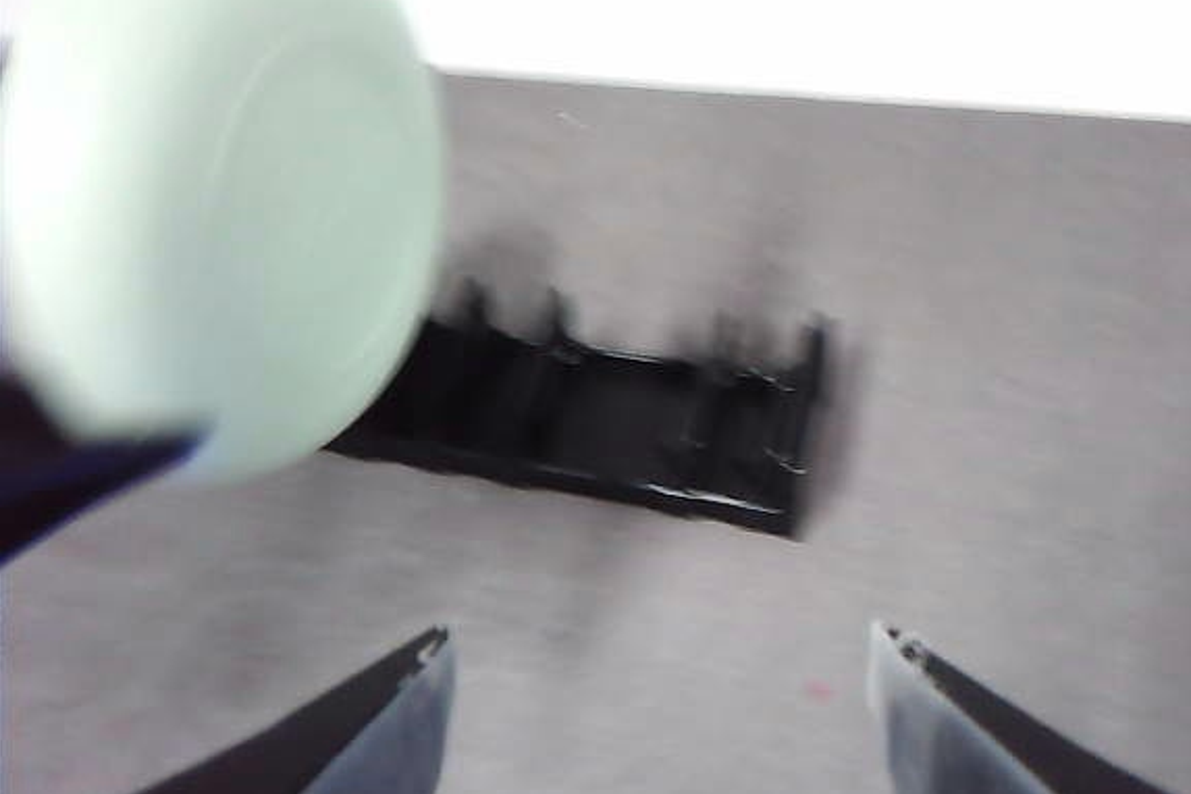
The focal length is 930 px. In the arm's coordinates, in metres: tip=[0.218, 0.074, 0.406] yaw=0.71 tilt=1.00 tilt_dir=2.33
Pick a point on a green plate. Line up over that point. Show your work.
Green plate: at (217, 206)
Spot straight below the gripper: below the image
Gap right in the image ≈ -0.140 m
Gap up in the image ≈ 0.167 m
Image right, in the arm's axes = (cos(yaw), sin(yaw)) = (cos(0.71), sin(0.71)) = (0.758, 0.652)
Image up, in the arm's axes = (-sin(yaw), cos(yaw)) = (-0.652, 0.758)
Move = gap right × image right + gap up × image up = -0.140 × (0.758, 0.652) + 0.167 × (-0.652, 0.758) = (-0.215, 0.035) m
Target = tip + move = (0.218, 0.074) + (-0.215, 0.035) = (0.003, 0.109) m
Distance to move = √((-0.215)² + 0.035²) = 0.218 m
Lined up already (within 0.02 m)? 0.218 ≥ 0.02, so no
